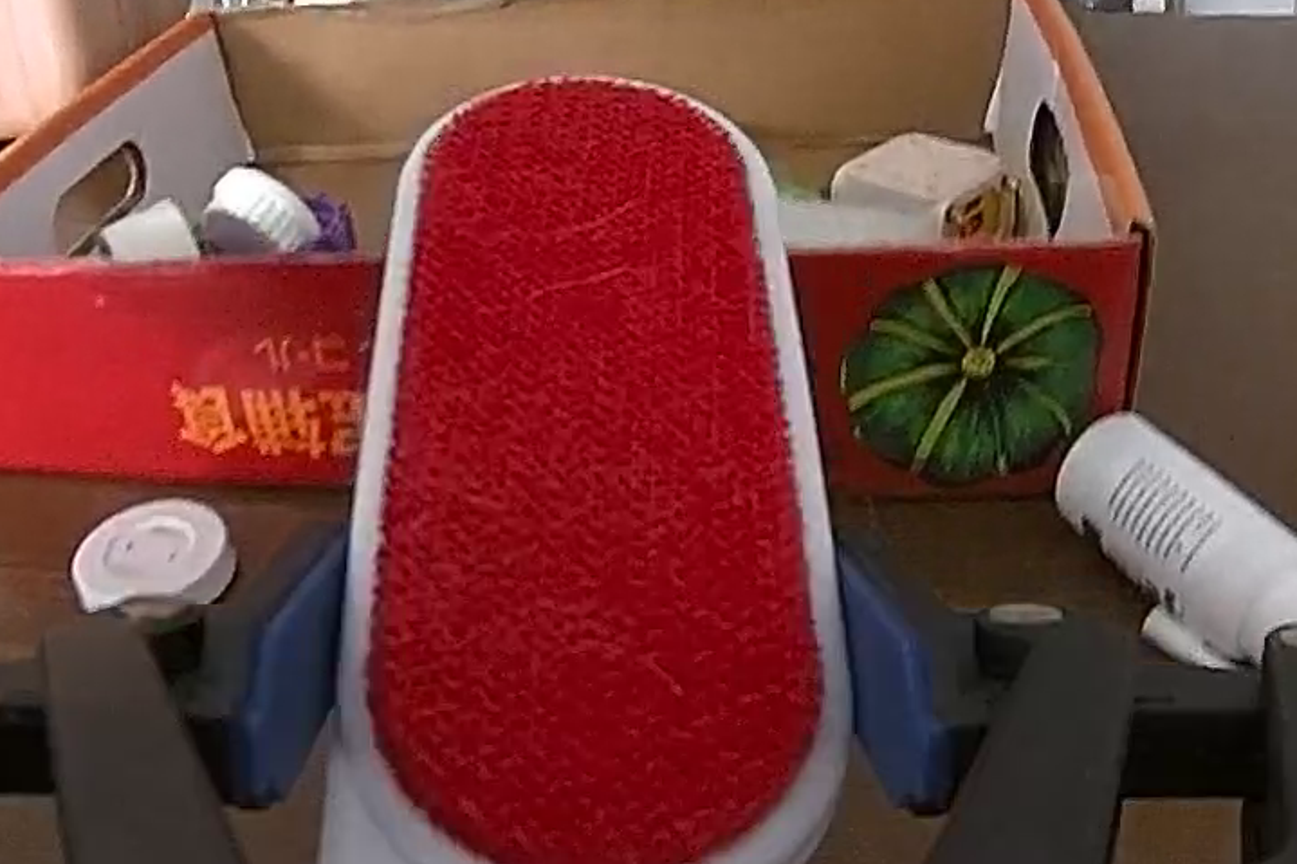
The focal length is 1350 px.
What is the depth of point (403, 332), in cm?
15.2
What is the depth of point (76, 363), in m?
0.340
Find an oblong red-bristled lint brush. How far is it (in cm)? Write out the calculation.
Location: (597, 484)
Endpoints: (355, 489), (835, 534)
Span in the image = √((835 − 355)² + (534 − 489)²) = 482 px
Real span ≈ 4.9 cm
Depth = focal length × real span / span in the image = 1350 × 4.9 / 482 = 13.7 cm
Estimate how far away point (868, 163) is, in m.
0.418
